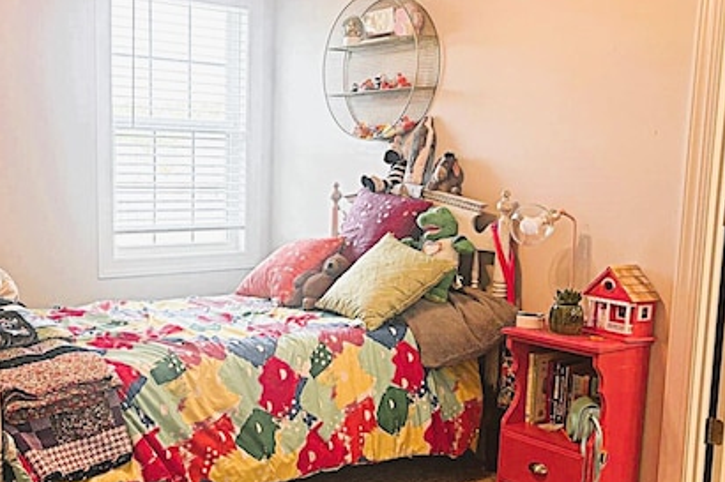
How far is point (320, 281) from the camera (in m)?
3.72
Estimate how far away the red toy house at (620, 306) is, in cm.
308.0
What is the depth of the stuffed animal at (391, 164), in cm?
406.2
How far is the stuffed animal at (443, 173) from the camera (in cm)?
384.2
